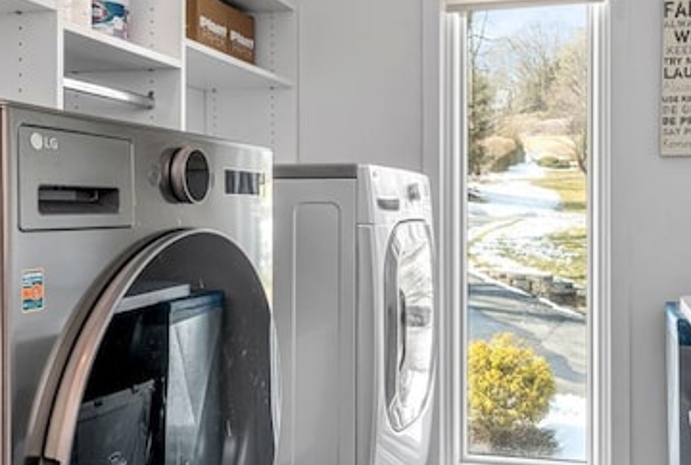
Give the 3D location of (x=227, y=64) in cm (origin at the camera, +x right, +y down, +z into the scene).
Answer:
(-36, -52, 251)

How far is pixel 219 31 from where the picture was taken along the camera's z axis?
8.38ft

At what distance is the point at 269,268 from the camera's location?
57.1 inches

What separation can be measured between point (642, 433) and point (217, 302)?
1781mm

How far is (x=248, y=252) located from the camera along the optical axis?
4.45 ft

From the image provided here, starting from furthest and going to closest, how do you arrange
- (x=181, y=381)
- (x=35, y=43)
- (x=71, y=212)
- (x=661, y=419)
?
(x=661, y=419), (x=35, y=43), (x=181, y=381), (x=71, y=212)

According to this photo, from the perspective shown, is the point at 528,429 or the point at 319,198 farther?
the point at 528,429

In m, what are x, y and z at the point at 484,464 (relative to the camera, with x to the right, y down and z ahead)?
(0.49, 0.81, 2.80)

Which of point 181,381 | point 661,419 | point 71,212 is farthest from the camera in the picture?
point 661,419

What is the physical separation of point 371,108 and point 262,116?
16.3 inches

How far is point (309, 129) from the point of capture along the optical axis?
2.92 meters

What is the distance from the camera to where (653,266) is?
8.33 ft

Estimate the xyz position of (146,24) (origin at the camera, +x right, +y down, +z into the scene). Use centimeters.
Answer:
(-53, -56, 218)

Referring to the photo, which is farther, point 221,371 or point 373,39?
point 373,39

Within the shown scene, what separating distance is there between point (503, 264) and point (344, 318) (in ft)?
3.47

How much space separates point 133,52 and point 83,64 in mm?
266

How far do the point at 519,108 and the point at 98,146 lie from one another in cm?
200

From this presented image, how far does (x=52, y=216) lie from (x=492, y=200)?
2051 millimetres

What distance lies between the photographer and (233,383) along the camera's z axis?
1.37 metres

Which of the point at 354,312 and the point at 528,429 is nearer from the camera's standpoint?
the point at 354,312

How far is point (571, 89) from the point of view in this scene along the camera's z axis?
2.69 m

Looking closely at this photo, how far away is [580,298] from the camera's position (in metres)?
2.72

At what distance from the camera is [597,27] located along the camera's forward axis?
8.61 ft
